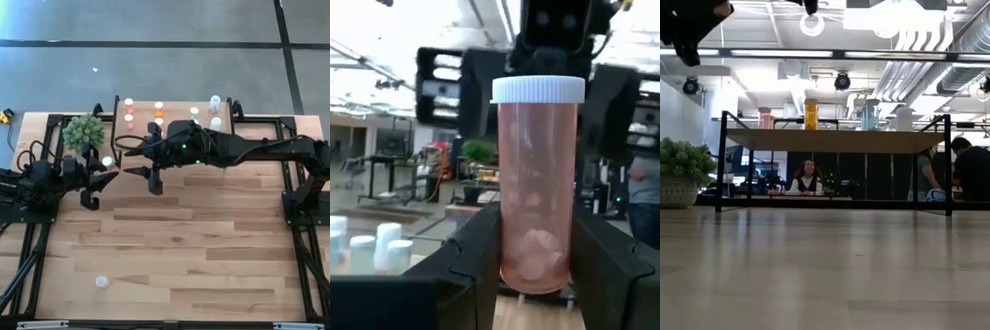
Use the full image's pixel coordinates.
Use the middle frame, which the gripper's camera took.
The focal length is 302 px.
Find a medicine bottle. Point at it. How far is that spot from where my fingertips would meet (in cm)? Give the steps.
Where the fingertips would meet: pixel (538, 217), depth ≈ 11.0 cm
Medicine bottle: pixel (540, 181), depth ≈ 8.5 cm
Forward = object depth − fingertip depth = 8.5 − 11.0 = -2.5 cm
Right of the fingertips ≈ -0.2 cm
Down from the fingertips ≈ -1.4 cm
Straight-line distance = √(forward² + right² + down²) = √((-2.5)² + (-0.2)² + (-1.4)²) = 2.9 cm
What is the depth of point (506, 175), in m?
0.090
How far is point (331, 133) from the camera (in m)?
5.106
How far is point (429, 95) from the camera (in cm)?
21.7
